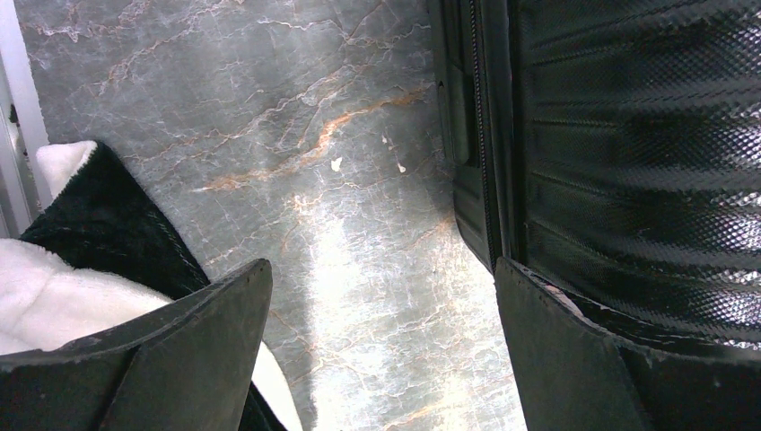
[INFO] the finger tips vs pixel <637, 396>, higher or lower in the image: higher
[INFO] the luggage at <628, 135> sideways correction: right 7 cm
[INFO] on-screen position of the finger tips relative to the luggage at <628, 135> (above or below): below
